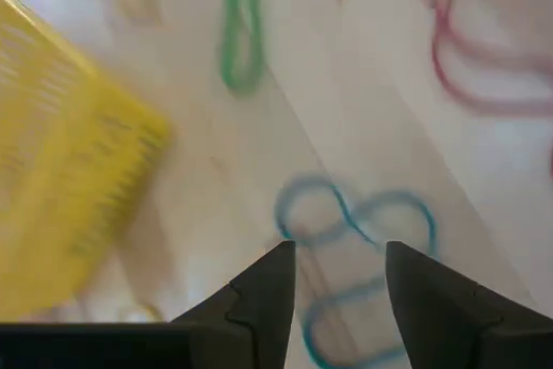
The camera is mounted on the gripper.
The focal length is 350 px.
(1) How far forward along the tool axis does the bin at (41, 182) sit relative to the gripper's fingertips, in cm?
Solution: 4.0 centimetres
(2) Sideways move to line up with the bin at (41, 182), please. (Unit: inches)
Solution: 4.8 inches to the left
